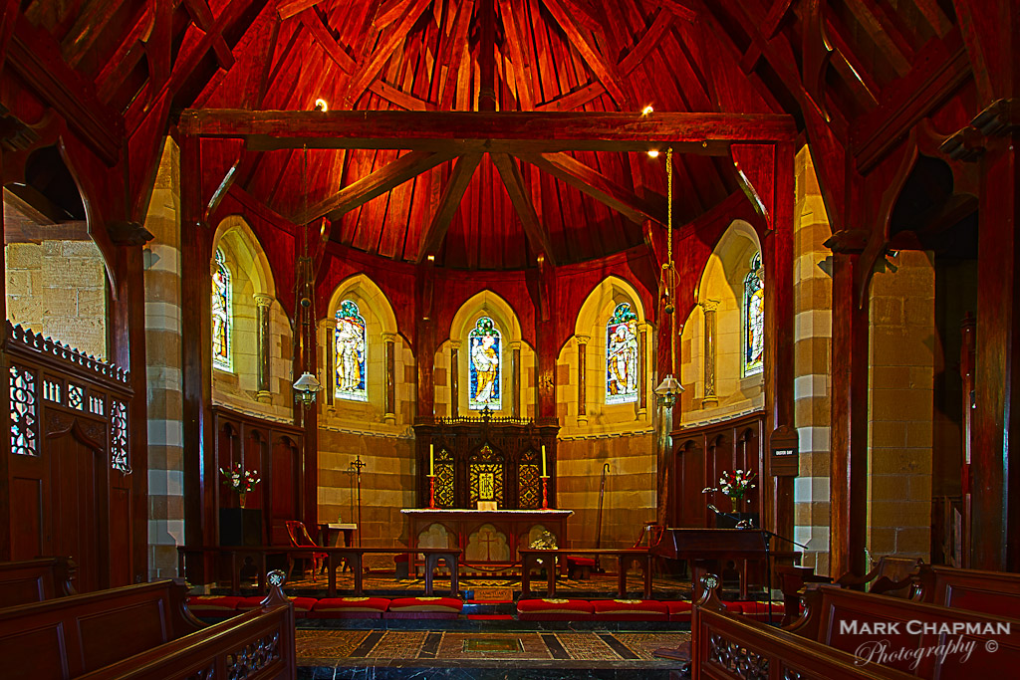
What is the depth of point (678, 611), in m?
8.258
